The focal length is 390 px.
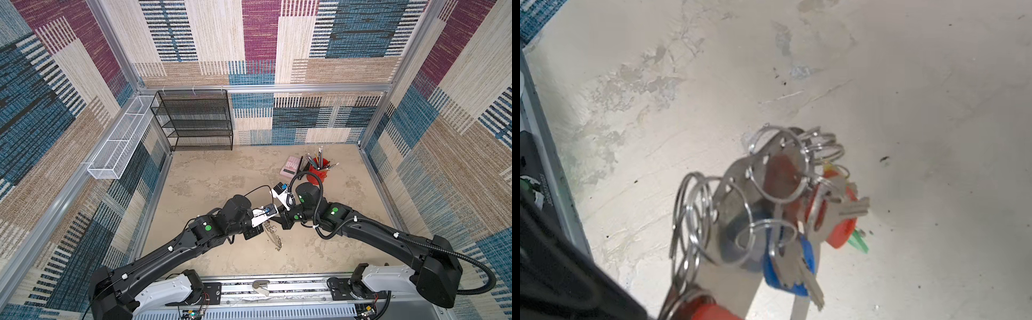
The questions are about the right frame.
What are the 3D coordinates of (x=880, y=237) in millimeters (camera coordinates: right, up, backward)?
(64, -45, -270)

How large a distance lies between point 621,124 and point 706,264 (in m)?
0.32

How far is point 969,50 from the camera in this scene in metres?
0.29

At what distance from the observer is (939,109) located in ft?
0.93

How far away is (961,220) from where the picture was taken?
25.9 cm

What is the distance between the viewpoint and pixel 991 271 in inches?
9.70

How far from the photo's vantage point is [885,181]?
280mm

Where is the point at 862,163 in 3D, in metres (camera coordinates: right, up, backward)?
(0.057, -0.002, -0.289)

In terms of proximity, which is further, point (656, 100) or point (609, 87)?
point (609, 87)

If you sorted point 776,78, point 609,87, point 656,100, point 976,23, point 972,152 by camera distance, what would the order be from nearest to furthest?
point 972,152 → point 976,23 → point 776,78 → point 656,100 → point 609,87

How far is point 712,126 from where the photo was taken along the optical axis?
34.6 cm

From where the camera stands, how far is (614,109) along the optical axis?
400 millimetres

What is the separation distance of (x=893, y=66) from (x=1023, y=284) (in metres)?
0.15

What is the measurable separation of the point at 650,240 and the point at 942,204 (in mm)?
224

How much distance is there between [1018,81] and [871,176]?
104mm

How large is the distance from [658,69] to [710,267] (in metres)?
0.32

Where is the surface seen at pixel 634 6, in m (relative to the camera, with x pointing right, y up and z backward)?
(-0.171, 0.173, -0.442)

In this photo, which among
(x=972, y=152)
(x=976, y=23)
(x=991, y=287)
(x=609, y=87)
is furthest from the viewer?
(x=609, y=87)

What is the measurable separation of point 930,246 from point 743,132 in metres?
0.16

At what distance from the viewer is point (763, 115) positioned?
1.085ft

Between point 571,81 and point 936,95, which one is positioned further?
point 571,81

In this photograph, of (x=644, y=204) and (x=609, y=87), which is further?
(x=609, y=87)

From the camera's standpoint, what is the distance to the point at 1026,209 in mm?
250
